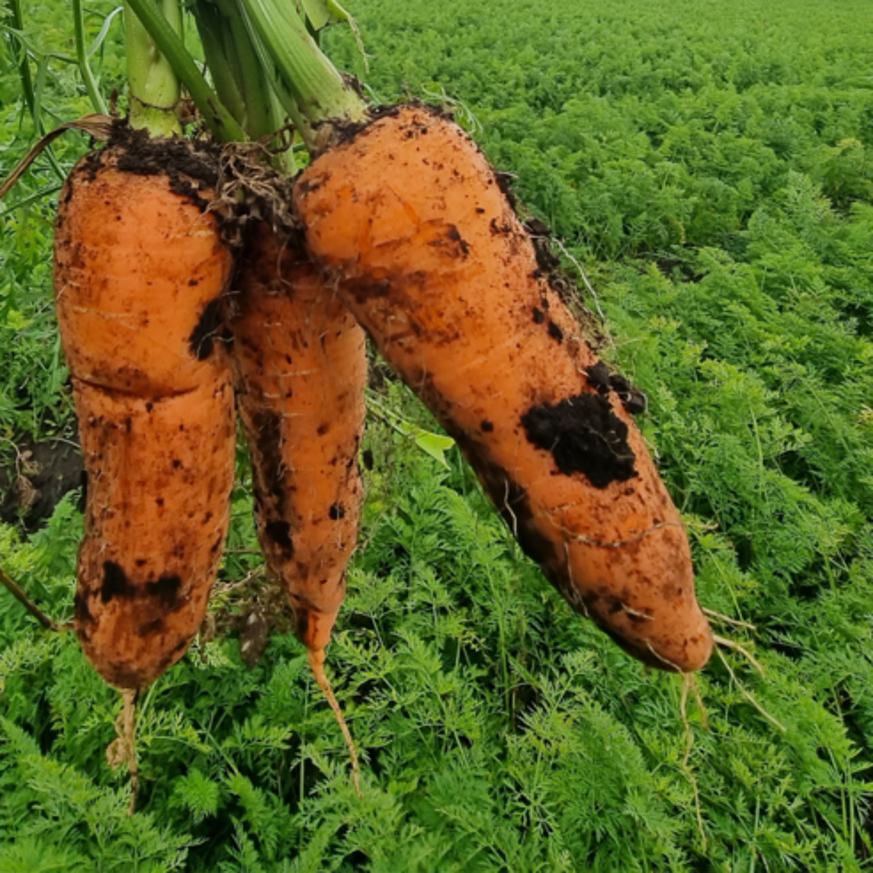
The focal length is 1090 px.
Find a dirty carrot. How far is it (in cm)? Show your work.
Location: (146, 398)
Opposite edges: (141, 132), (151, 680)
Span in the image = sqrt((151 - 141)**2 + (680 - 132)**2) = 548 px
True span ~ 15.8 cm
Depth = focal length * true span / span in the image = 1090 * 15.8 / 548 = 31.4 cm
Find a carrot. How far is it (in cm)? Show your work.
Location: (503, 373)
Opposite edges: (338, 128), (694, 666)
Span in the image = sqrt((694 - 338)**2 + (666 - 128)**2) = 645 px
True span ~ 18.0 cm
Depth = focal length * true span / span in the image = 1090 * 18.0 / 645 = 30.4 cm
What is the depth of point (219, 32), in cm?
31.3
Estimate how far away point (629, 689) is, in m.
0.438
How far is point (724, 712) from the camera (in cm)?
45.0
